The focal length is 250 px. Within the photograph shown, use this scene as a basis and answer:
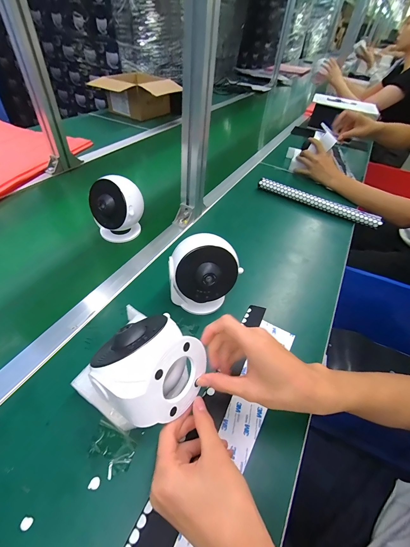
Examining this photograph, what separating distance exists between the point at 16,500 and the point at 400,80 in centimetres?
180.5

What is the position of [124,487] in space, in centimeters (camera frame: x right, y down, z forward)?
(-8.6, 23.0, 27.1)

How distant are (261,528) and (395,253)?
0.93 meters

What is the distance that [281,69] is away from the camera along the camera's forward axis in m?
2.16

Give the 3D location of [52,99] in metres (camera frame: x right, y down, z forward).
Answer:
(-0.377, -0.429, 0.624)

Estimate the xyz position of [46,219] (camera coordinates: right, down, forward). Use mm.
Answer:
(-670, -228, 1065)

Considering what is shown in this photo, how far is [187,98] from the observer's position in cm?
44.8

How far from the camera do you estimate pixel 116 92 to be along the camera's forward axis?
3.342 feet

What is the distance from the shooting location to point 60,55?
4.983ft

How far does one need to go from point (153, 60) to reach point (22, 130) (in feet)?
3.94

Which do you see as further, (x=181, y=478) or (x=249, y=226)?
(x=249, y=226)

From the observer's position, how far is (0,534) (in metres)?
0.24

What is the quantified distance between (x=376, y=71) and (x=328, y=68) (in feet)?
2.89

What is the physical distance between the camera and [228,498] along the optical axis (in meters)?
0.21

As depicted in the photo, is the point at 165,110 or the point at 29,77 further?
the point at 165,110

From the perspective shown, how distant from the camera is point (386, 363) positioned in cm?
88.3

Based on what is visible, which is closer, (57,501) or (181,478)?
(181,478)

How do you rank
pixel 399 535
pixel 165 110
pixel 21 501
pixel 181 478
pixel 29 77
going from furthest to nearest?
pixel 165 110
pixel 29 77
pixel 399 535
pixel 21 501
pixel 181 478

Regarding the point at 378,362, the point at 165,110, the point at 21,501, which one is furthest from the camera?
the point at 165,110

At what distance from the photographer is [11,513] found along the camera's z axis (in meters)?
0.25

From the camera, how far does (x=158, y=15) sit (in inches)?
62.35

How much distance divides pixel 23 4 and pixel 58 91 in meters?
1.54

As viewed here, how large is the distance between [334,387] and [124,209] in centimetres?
44.5
